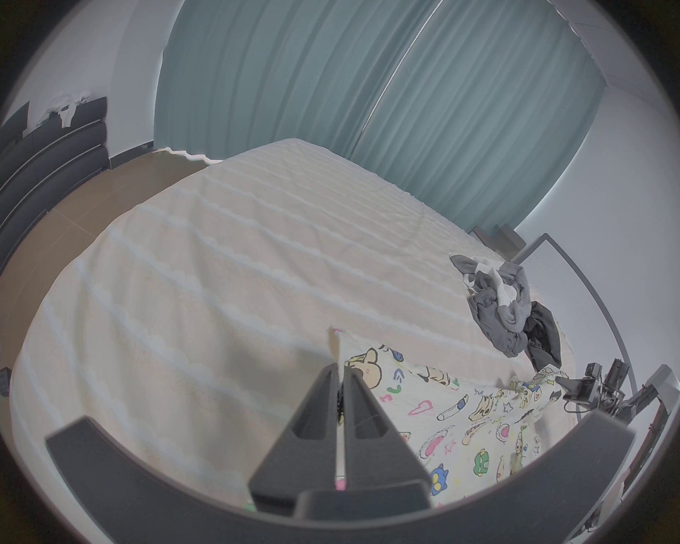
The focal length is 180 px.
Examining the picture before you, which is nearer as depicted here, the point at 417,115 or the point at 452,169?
the point at 417,115

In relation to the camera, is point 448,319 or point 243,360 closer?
point 243,360

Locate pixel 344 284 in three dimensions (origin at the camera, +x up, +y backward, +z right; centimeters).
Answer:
(-2.0, -28.0, 0.6)

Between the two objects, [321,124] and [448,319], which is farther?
[321,124]

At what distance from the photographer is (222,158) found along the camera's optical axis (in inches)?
43.91

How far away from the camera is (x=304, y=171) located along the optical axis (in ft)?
1.730

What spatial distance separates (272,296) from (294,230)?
145 millimetres

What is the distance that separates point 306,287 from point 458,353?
0.298m

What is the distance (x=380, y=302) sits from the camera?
28.7 centimetres

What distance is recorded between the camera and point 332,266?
295mm

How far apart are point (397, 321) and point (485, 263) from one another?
1.676 feet

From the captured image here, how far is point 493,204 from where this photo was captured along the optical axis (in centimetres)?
121.8

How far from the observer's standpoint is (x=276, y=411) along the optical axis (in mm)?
134

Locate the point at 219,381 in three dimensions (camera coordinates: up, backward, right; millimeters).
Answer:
(-98, -131, -108)

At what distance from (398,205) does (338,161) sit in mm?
368

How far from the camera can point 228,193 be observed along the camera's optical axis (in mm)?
310

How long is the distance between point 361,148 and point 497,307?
3.739ft

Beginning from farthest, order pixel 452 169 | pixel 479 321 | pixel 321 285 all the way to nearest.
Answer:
pixel 452 169 > pixel 479 321 > pixel 321 285

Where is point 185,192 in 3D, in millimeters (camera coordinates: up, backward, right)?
(148, -262, -289)

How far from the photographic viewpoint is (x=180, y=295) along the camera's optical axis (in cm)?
16.0

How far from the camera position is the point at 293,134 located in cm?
100.4

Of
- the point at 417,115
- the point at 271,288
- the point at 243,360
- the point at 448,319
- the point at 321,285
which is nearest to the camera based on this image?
the point at 243,360

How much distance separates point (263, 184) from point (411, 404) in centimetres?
46.3
